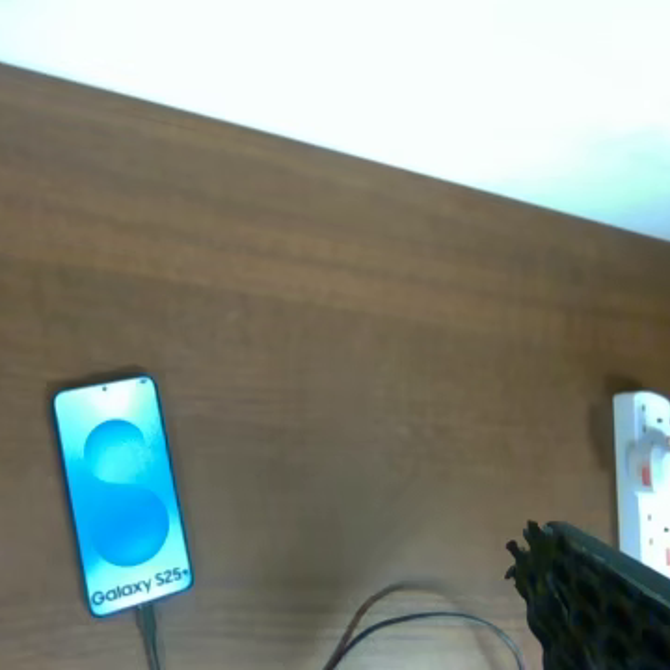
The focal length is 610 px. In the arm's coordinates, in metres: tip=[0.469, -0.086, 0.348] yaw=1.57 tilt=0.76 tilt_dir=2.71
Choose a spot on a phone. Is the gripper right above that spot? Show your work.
Phone: pixel (112, 440)
Going straight down, the gripper lands at: (65, 489)
Gap right in the image ≈ 0.030 m
Gap up in the image ≈ 0.035 m
Image right, in the arm's axes = (cos(yaw), sin(yaw)) = (cos(1.57), sin(1.57)) = (0.001, 1.000)
Image up, in the arm's axes = (-sin(yaw), cos(yaw)) = (-1.000, 0.001)
Move = gap right · image right + gap up · image up = 0.030 · (0.001, 1.000) + 0.035 · (-1.000, 0.001) = (-0.035, 0.030) m
Goal = tip + move = (0.469, -0.086) + (-0.035, 0.030) = (0.434, -0.056) m
Distance to move = √((-0.035)² + 0.030²) = 0.046 m
Lined up (within 0.02 m)? 0.046 ≥ 0.02, so no
